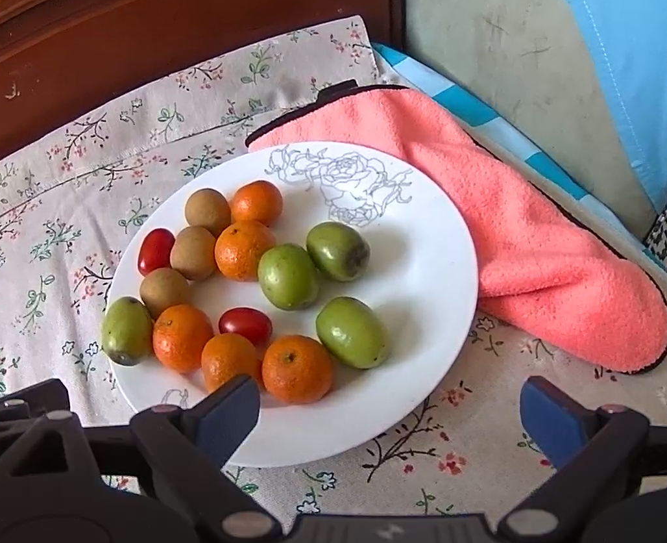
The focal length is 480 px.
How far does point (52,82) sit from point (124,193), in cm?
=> About 14.2 cm, straight-line.
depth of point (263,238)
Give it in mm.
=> The depth is 254 mm.
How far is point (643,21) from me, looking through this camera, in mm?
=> It's 200 mm away.
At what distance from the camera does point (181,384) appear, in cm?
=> Its depth is about 22.8 cm.
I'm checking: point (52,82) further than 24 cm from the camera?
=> yes
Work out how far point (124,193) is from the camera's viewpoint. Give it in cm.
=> I'd say 34.5 cm.
